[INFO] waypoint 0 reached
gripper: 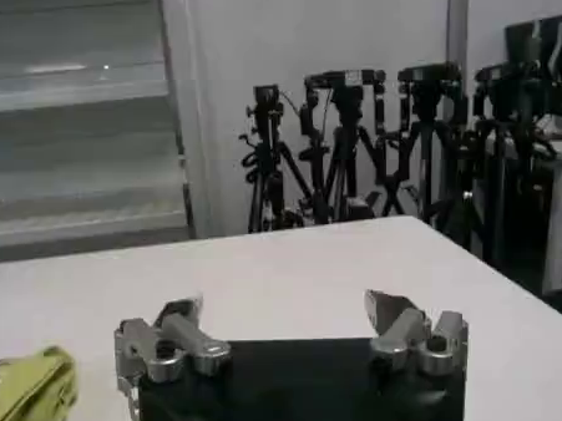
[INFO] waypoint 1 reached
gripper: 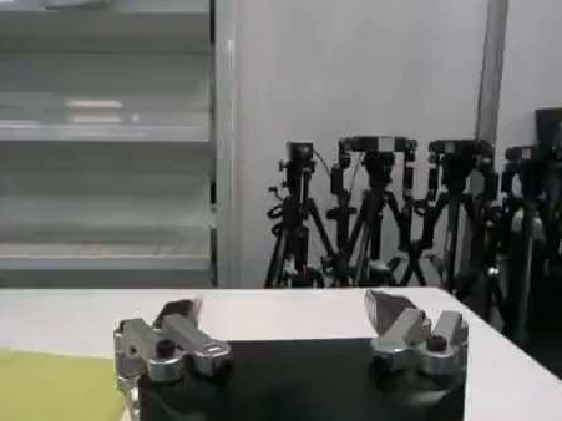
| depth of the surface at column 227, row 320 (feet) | 2.0 |
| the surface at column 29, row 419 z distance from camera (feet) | 1.3 |
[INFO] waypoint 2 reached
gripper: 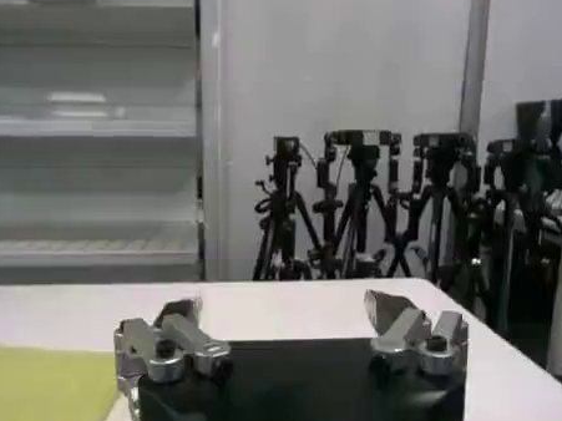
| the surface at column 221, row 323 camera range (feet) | 2.0 |
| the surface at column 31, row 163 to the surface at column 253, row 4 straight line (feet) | 3.4 |
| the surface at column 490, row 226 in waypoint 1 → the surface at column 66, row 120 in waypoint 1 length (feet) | 5.0 |
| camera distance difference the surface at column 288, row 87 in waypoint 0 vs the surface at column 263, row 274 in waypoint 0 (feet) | 3.6 |
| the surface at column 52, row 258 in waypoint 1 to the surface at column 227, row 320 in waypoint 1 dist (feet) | 2.6 |
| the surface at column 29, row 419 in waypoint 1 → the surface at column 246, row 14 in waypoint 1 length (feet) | 5.2 |
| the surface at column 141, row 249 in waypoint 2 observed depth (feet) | 3.9 |
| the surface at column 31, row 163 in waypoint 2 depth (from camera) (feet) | 4.9 |
